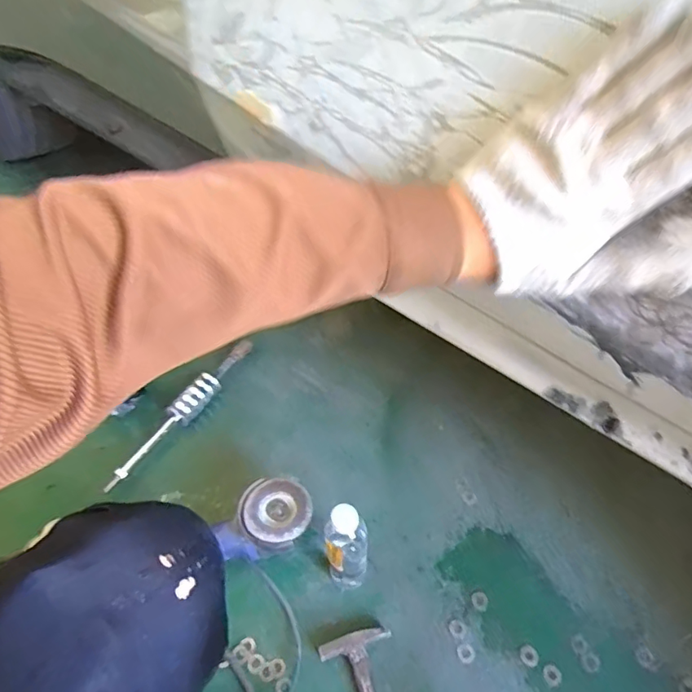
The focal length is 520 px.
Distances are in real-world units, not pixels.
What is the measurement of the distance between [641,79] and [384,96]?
19.4 cm

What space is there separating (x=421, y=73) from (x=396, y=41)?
0.03 meters

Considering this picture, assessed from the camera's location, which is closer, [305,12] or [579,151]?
[579,151]

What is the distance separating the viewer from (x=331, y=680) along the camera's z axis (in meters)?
0.67

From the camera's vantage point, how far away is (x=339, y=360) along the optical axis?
101.3 cm

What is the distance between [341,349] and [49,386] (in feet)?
2.55

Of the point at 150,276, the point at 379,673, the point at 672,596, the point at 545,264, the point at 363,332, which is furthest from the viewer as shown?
the point at 363,332

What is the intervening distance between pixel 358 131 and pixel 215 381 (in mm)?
645

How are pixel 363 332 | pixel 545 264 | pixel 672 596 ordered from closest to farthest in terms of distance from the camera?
pixel 545 264 → pixel 672 596 → pixel 363 332

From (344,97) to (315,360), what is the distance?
619 millimetres

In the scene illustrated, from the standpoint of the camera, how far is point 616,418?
0.46 meters

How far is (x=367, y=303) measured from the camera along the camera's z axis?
1040mm

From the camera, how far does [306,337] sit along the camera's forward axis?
1033 millimetres

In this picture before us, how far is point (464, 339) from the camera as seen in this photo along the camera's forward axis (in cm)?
53.5

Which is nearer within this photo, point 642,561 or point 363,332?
point 642,561

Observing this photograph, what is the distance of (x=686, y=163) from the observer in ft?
0.94

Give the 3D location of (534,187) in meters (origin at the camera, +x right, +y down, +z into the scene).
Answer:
(0.115, -0.097, 0.320)

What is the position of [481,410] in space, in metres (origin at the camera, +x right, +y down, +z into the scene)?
(0.249, 0.120, 0.951)

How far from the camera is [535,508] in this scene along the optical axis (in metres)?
0.84

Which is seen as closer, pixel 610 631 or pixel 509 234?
pixel 509 234

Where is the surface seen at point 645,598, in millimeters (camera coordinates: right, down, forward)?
(427, 361, 721)

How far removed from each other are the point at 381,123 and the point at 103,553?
39.4cm

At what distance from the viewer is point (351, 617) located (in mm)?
718
